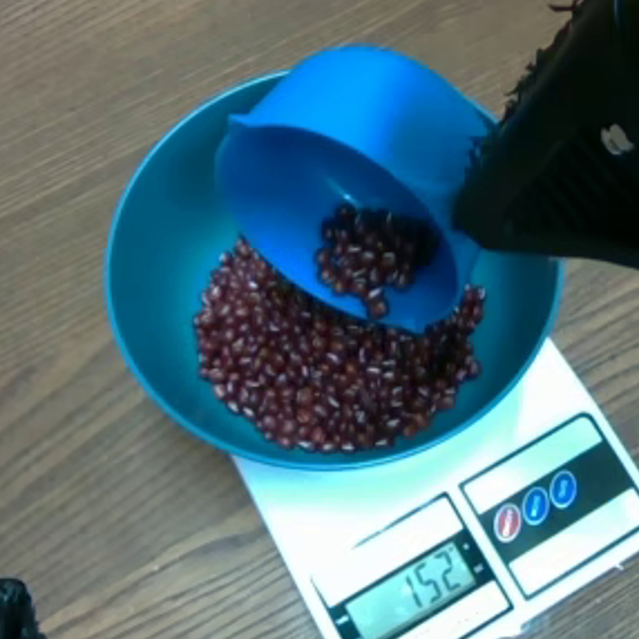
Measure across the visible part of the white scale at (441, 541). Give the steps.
Physical size ≈ 15.2 cm
Edges: (298, 589), (612, 432)
Size in pixels = sqrt((612 - 298)^2 + (589 - 432)^2) = 351 px
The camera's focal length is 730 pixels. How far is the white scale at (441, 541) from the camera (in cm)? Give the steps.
Depth = focal length * physical size / size in pixels = 730 * 15.2 / 351 = 31.6 cm
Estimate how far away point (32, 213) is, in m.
0.394
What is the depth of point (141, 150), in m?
0.409
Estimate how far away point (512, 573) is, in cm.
30.5
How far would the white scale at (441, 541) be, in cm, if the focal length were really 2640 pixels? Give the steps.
Depth = focal length * physical size / size in pixels = 2640 * 15.2 / 351 = 114.3 cm
